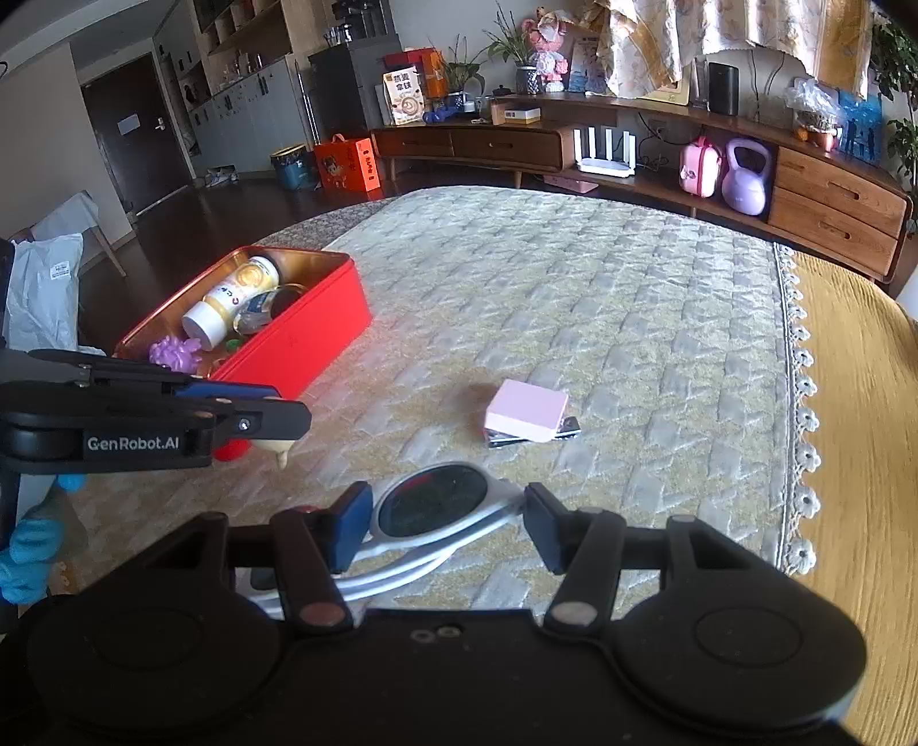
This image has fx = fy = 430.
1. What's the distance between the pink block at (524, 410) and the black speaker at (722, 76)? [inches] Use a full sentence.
The black speaker at (722, 76) lies at a distance from the pink block at (524, 410) of about 66.4 in.
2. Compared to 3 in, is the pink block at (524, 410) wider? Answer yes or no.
No.
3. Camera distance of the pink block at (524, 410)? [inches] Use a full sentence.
The pink block at (524, 410) has a depth from the camera of 9.5 in.
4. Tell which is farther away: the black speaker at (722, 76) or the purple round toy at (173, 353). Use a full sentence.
As for the black speaker at (722, 76) and the purple round toy at (173, 353), the farther away is the black speaker.
